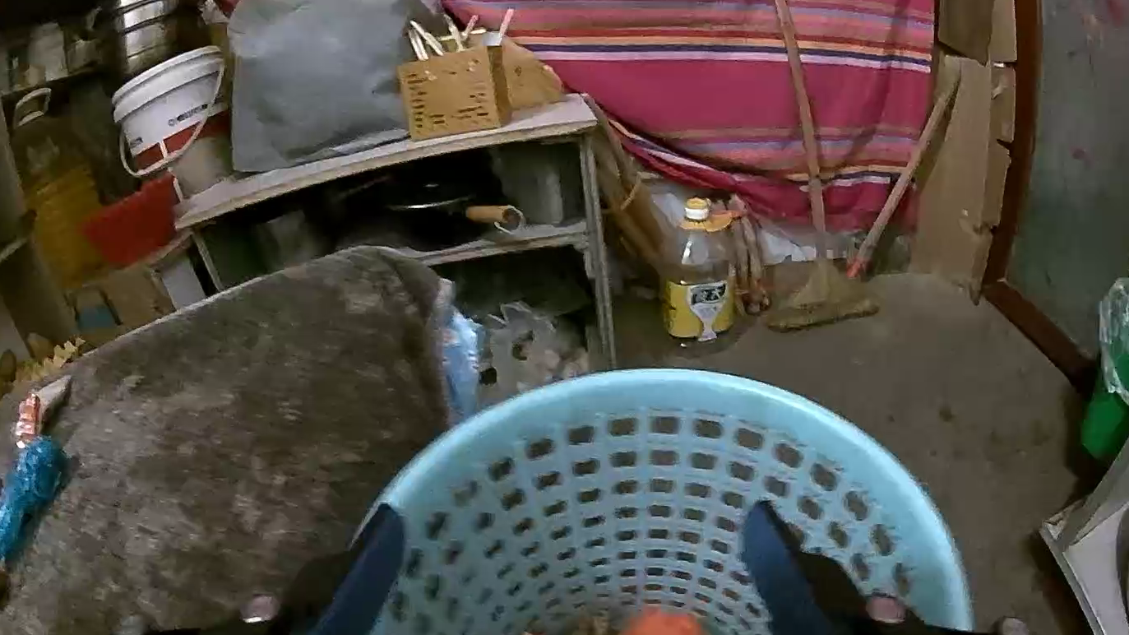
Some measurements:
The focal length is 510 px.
**Question:** Moving the light blue basket at (612, 489) so it sits at the bottle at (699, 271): farther from the camera, or closer to the camera?
**Answer:** farther

**Question:** Is the width of the bottle under 8 cm?
**Answer:** no

**Question:** quick one: in the image, would the light blue basket at (612, 489) go down or up to get to the bottle?
**Answer:** up

